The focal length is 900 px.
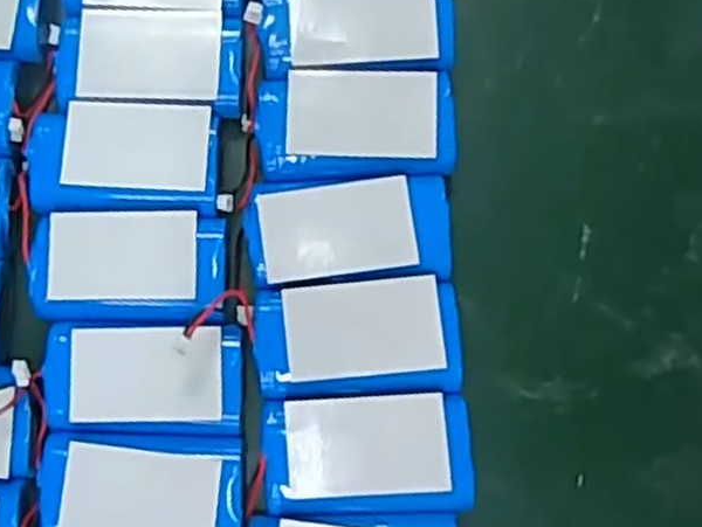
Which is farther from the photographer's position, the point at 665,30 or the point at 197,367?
the point at 665,30

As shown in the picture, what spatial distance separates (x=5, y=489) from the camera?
291 millimetres

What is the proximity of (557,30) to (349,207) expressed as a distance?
0.104m

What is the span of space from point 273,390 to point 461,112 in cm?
12.0

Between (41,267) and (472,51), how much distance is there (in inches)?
6.74

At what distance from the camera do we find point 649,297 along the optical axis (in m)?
0.325

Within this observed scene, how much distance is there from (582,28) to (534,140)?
0.046 metres

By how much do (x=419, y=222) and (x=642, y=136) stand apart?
9.0 centimetres

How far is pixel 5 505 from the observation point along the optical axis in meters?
0.291

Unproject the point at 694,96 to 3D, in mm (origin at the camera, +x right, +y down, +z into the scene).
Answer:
(121, -60, 336)

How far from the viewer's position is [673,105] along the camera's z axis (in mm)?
336

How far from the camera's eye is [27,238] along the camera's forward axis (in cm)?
30.1

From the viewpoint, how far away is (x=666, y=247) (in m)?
0.327

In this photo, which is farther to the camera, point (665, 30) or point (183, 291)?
point (665, 30)

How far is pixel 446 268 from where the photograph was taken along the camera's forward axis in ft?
1.005

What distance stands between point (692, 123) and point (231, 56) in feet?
0.540

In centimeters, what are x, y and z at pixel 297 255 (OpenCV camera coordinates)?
(-1.8, -0.3, 30.2)

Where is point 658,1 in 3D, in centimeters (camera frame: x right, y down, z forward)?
(11.0, -9.5, 33.8)

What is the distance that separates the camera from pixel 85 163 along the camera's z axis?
0.303 meters

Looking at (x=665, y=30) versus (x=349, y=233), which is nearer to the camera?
(x=349, y=233)

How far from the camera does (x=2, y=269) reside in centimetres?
30.0
